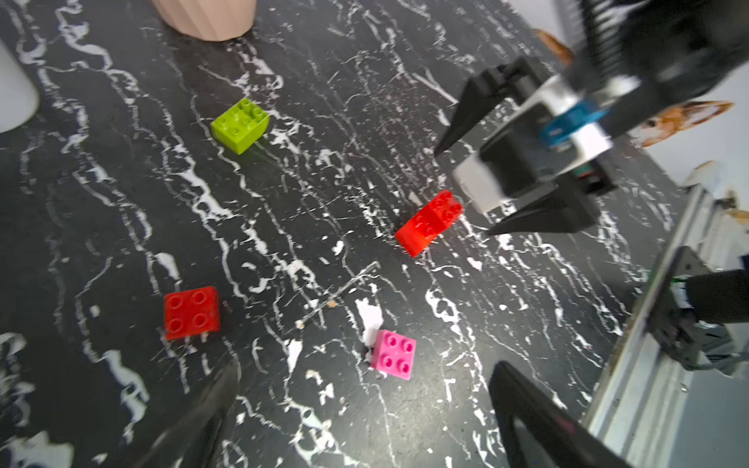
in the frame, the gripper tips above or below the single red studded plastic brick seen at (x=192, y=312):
below
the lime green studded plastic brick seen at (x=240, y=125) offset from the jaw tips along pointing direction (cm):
22
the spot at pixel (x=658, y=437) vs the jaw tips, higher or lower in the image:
lower
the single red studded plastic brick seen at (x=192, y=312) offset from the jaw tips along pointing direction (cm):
9
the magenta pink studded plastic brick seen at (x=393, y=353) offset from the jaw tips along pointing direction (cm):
10
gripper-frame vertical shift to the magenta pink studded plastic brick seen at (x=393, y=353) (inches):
4 down
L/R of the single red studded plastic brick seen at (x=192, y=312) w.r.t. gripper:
left
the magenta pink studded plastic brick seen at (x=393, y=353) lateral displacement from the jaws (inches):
1 to the right
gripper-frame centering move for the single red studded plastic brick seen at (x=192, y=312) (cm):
13 to the left / 6 down
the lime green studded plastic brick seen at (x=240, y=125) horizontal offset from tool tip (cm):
13 to the left
